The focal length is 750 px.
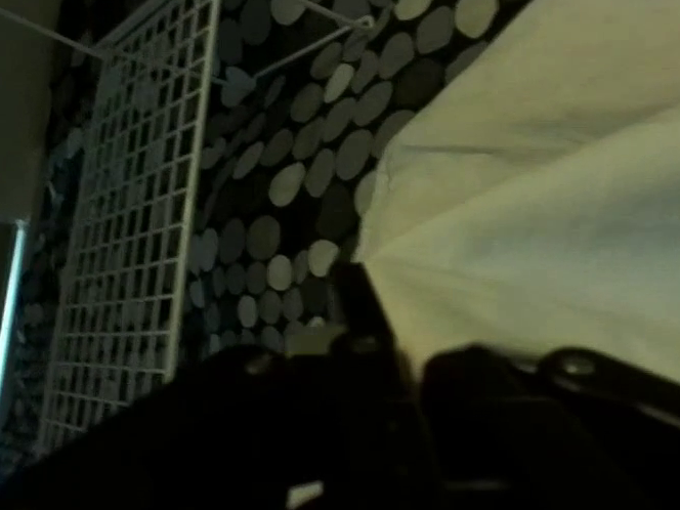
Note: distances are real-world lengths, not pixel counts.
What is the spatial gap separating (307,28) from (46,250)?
68.2 cm

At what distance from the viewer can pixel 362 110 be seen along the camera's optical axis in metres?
0.666

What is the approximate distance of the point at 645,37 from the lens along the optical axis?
45.0cm

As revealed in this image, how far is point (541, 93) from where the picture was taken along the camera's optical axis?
48.8 centimetres

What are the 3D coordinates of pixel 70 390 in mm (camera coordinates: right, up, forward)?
(-381, -193, 1023)

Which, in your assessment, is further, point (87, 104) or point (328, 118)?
point (87, 104)

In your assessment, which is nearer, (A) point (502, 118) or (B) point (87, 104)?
(A) point (502, 118)

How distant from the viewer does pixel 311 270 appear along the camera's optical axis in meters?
0.652

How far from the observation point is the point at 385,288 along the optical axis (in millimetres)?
158

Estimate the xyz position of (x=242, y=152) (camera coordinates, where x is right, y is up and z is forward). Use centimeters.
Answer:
(-10.6, 11.1, 80.0)

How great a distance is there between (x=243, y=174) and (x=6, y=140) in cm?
84.7

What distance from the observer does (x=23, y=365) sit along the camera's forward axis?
3.954 ft

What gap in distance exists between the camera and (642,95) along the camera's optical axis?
17.56 inches

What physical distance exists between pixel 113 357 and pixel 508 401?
2.906ft

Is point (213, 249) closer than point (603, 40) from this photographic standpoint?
No

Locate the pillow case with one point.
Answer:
(649,186)

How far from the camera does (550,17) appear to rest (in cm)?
49.3

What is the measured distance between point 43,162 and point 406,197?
3.422ft
